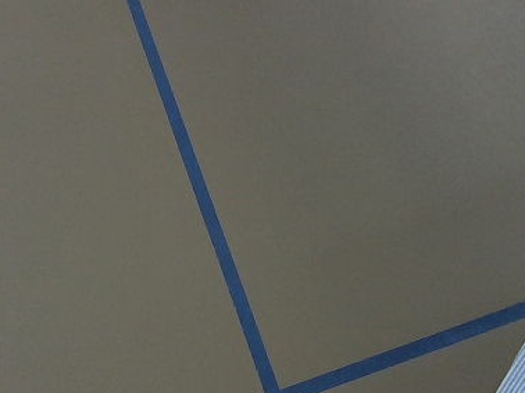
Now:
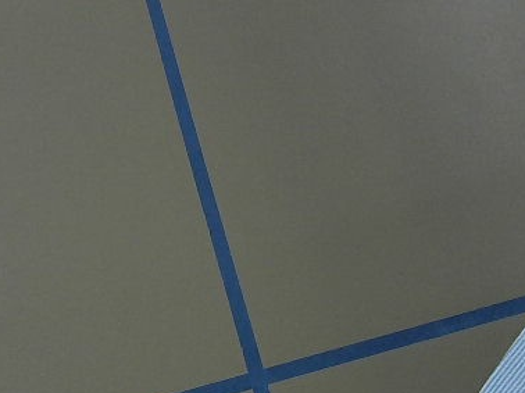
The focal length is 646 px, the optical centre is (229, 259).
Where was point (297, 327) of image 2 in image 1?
[309, 346]
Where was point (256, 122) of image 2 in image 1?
[255, 157]
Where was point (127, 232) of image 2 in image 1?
[140, 269]
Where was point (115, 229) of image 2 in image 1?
[129, 267]
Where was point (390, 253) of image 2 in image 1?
[394, 269]
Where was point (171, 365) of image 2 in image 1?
out of view
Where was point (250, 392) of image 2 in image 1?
out of view
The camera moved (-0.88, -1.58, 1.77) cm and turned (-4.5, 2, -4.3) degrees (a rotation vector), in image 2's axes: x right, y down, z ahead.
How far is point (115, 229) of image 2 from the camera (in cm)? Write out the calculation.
In image 1: (129, 267)
Lens distortion: small
Corrected for the turn = (129, 267) rotated by (4.5, -2, 4.3) degrees = (107, 208)
Parallax in y = 208 − 229 = -21 px
Pixels from centre = 208 − 259 = -51 px
Depth = (focal length × move down − pixels from centre × move ahead) ÷ parallax = (646 × (-1.58) − (-51) × 1.77) ÷ (-21) = (-1020.68 − (-90.27)) ÷ (-21) = -930.41 ÷ (-21) = 44.3 cm
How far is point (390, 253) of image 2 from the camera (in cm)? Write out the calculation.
In image 1: (394, 269)
Lens distortion: small
Corrected for the turn = (394, 269) rotated by (4.5, -2, 4.3) degrees = (371, 230)
Parallax in y = 230 − 253 = -23 px
Pixels from centre = 230 − 259 = -29 px
Depth = (focal length × move down − pixels from centre × move ahead) ÷ parallax = (646 × (-1.58) − (-29) × 1.77) ÷ (-23) = (-1020.68 − (-51.33)) ÷ (-23) = -969.35 ÷ (-23) = 42.1 cm
